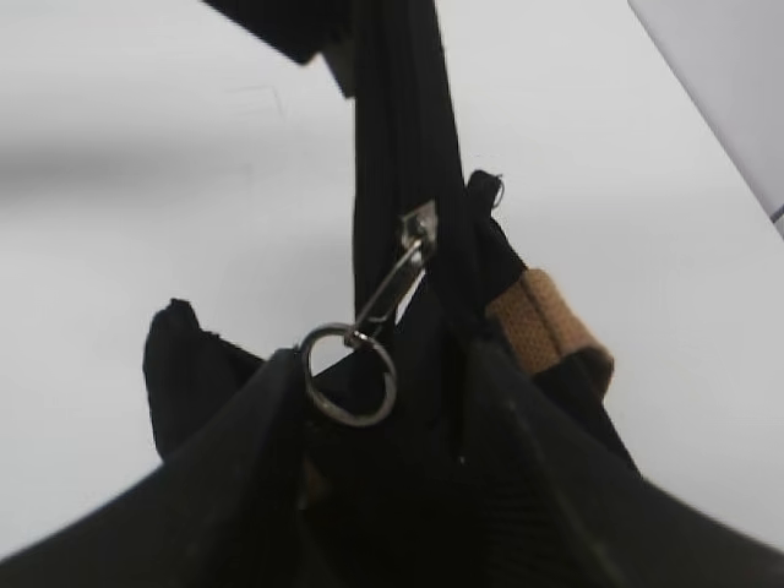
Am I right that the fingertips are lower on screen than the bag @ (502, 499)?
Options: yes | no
no
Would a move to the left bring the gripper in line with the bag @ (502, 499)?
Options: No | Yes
No
